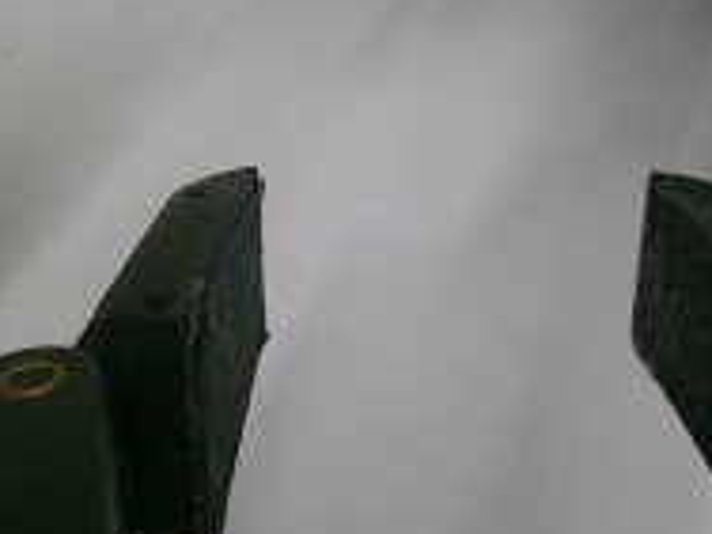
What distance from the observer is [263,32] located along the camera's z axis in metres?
0.21

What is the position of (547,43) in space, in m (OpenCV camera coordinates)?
(0.057, -0.066, 0.239)

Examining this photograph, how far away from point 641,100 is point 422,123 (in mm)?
76

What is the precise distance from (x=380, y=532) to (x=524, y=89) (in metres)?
0.13

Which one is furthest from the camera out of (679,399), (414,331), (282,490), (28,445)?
(414,331)

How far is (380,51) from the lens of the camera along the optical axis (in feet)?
0.71

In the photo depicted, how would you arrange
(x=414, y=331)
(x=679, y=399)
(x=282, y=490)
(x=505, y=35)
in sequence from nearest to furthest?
(x=679, y=399), (x=282, y=490), (x=414, y=331), (x=505, y=35)

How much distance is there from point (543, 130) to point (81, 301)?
0.427ft

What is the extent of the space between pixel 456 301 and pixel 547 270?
0.03m

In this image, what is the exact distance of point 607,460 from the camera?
19.4 cm

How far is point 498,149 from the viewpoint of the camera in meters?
0.22

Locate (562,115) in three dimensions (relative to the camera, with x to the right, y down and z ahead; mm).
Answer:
(59, -43, 230)

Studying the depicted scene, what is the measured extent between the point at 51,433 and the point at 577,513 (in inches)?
5.83

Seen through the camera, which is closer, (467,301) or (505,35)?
(467,301)

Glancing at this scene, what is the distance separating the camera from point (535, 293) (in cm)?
20.5

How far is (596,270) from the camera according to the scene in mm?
214

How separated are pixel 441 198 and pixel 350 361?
5.0 cm

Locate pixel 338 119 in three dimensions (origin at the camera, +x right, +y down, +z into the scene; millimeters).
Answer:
(-4, -37, 205)

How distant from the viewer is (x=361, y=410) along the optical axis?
17.9 centimetres

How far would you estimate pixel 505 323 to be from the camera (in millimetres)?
199

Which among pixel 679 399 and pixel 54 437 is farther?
pixel 679 399

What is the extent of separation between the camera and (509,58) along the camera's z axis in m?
0.23

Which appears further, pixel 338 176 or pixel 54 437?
pixel 338 176
